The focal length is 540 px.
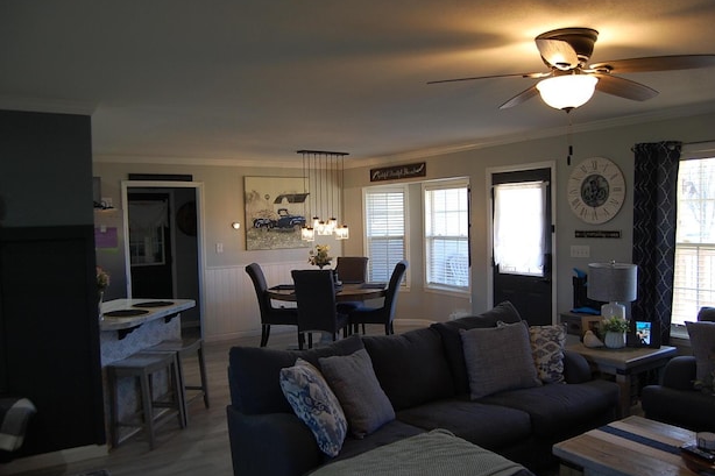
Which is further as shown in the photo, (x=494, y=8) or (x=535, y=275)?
(x=535, y=275)

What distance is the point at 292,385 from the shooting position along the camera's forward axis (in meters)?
2.56

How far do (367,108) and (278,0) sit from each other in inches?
84.1

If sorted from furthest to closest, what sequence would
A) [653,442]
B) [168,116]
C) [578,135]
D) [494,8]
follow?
[578,135] → [168,116] → [653,442] → [494,8]

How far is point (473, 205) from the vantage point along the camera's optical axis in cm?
644

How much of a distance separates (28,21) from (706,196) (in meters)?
4.75

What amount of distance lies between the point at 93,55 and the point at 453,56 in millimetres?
1792

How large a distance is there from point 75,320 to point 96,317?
0.42ft

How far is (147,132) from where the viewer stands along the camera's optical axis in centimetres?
495

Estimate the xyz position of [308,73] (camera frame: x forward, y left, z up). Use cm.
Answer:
(306, 28, 93)

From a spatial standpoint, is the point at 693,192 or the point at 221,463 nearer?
the point at 221,463

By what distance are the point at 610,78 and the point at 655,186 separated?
2398mm

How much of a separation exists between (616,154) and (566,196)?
632 millimetres

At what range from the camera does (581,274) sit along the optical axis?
5157mm

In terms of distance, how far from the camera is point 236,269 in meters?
7.37

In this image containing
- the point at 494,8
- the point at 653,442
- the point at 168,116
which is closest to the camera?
the point at 494,8

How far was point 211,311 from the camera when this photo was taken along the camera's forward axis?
7159mm

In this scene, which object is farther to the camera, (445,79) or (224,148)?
(224,148)

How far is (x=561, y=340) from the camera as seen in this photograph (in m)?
3.68

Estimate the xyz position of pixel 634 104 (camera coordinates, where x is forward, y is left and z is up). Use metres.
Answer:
(4.20, -2.14, 1.04)

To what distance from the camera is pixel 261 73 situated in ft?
9.94

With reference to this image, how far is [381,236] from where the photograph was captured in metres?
7.89

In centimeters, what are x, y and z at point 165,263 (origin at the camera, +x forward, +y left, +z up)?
(802, 284, -38)
